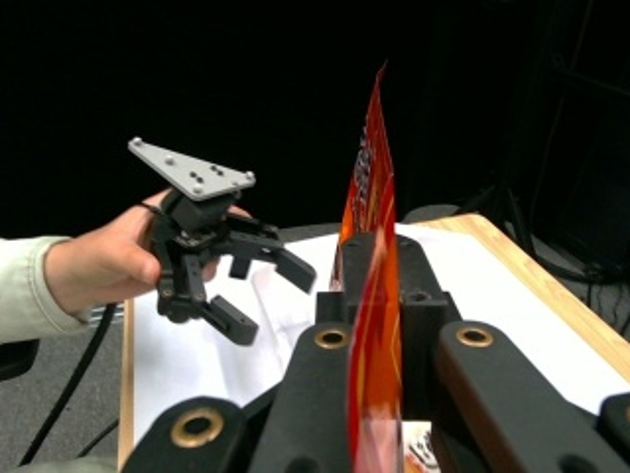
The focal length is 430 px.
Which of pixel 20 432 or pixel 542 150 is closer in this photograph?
pixel 20 432

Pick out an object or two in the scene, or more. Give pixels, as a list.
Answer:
- bag (373, 326)

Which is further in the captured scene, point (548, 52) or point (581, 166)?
point (581, 166)

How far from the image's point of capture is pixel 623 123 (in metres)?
1.37

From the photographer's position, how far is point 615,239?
1521 millimetres

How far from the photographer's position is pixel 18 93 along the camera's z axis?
1082mm

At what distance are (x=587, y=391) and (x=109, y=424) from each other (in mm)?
1154

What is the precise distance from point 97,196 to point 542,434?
1417 mm

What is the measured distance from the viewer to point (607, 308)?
1.50m

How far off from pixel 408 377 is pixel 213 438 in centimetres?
4.0

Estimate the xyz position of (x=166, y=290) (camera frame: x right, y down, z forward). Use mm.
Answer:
(-104, 38, 307)

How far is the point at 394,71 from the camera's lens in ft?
4.50

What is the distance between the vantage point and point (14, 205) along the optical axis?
1235 mm

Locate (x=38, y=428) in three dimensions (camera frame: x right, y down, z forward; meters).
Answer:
(-0.724, 0.504, 1.165)

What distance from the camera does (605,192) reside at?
1495 millimetres

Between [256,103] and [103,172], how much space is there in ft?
1.58

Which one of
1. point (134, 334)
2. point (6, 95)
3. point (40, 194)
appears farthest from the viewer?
point (40, 194)

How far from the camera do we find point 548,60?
131.4 cm
